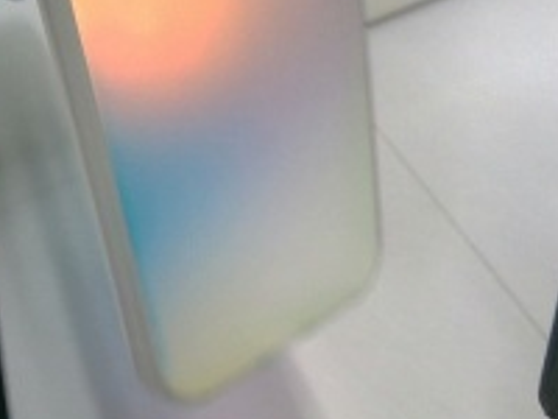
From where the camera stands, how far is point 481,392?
0.718 ft

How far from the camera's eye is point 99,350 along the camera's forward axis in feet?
0.81

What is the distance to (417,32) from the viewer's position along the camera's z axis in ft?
1.13

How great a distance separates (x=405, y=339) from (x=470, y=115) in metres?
0.12

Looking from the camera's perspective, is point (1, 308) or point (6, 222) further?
point (6, 222)

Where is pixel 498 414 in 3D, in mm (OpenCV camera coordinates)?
(74, 70, 214)

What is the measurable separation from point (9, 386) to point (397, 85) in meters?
0.23

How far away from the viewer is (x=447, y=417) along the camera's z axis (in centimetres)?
21.5

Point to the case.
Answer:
[219, 185]

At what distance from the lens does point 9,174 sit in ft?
1.07

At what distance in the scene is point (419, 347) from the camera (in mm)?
232

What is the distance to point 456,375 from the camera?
22.4cm

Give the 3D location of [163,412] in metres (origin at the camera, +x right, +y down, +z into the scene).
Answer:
(-0.045, 0.079, 0.228)

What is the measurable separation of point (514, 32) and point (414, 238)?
0.14m

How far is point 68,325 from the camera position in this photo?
0.849ft

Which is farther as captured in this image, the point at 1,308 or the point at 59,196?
the point at 59,196

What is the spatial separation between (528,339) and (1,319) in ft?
0.73

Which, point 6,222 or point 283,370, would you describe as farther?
point 6,222
